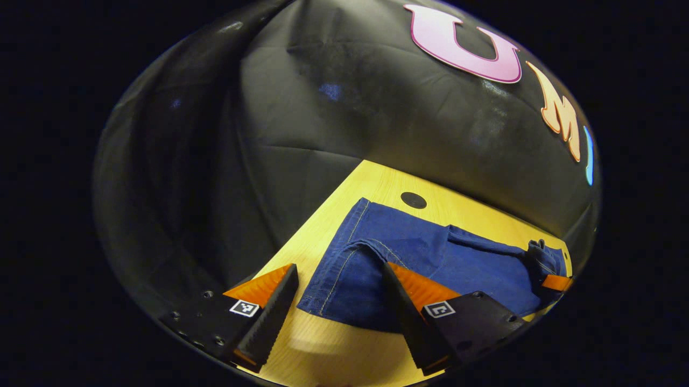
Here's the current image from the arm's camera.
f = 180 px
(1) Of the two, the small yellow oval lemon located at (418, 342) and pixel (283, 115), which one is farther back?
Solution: not in the image
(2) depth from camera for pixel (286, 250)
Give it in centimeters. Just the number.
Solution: 16.5
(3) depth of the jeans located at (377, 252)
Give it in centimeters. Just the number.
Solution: 15.6
